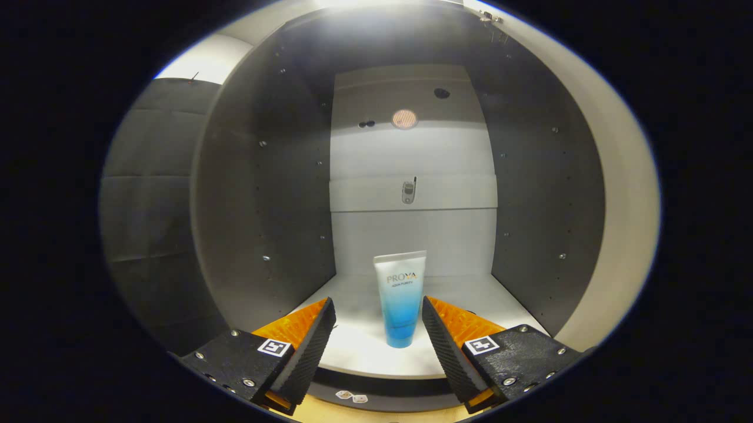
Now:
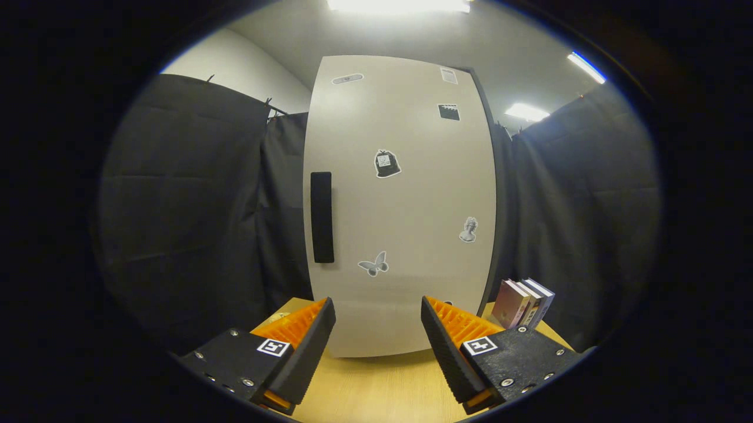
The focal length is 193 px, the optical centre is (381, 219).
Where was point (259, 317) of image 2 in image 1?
hidden
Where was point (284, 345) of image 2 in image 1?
on the gripper
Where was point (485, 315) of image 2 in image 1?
hidden
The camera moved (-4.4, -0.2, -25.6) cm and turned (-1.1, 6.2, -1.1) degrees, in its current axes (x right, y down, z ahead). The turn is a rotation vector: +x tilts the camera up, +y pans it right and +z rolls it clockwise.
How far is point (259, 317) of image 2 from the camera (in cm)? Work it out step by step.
Same point in image 1: hidden, so can't triangulate
Estimated depth ≈ 75.9 cm
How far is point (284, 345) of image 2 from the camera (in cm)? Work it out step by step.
Same point in image 1: it moves with the camera, so can't triangulate
Estimated depth ≈ 6.6 cm
